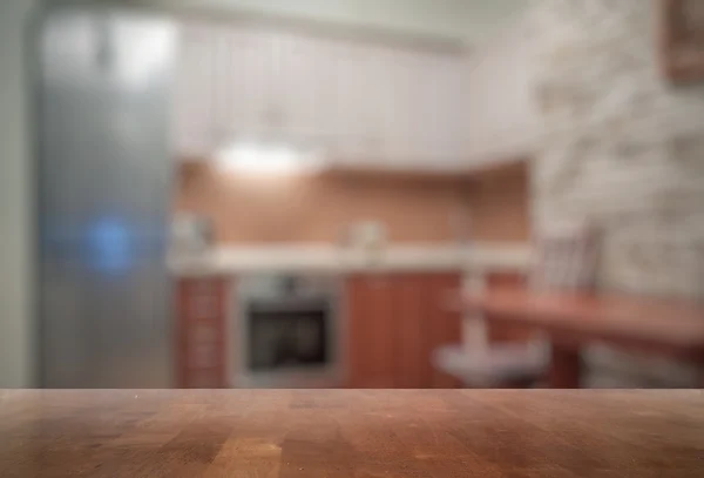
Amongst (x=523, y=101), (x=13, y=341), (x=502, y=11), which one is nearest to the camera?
(x=13, y=341)

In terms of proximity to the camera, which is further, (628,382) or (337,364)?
(337,364)

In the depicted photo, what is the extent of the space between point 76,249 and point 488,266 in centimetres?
247

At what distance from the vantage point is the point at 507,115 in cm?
304

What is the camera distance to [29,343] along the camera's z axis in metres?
2.10

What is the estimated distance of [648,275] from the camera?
1577mm

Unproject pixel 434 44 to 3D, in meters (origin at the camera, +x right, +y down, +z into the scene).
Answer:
(0.60, -1.41, 3.47)

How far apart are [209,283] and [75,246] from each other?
709 millimetres

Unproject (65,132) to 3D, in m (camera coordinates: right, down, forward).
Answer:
(-1.30, -0.48, 2.17)

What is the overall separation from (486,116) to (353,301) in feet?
5.12

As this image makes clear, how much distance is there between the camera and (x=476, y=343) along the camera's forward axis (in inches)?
122

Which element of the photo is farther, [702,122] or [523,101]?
[523,101]

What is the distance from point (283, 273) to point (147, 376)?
924 mm

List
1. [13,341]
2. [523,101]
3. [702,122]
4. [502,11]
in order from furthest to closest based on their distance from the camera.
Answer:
[502,11]
[523,101]
[13,341]
[702,122]

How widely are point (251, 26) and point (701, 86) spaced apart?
98.7 inches

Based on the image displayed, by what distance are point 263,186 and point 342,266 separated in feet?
2.89

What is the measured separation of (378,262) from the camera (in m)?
3.18

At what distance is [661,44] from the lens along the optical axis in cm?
141

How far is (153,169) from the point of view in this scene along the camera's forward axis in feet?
7.47

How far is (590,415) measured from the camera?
0.67 feet

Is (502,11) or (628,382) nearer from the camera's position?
(628,382)

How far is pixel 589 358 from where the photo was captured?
1.79 m

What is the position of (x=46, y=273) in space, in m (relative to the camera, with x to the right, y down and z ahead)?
(-1.37, 0.15, 2.15)
